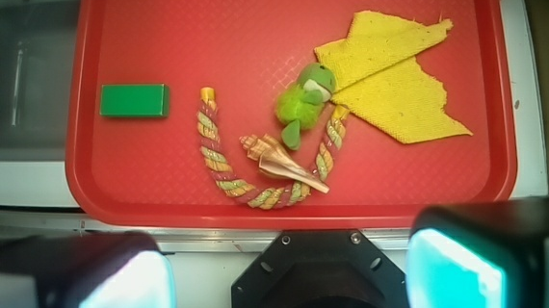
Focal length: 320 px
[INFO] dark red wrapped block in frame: No.
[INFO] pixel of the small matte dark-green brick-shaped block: (136, 100)
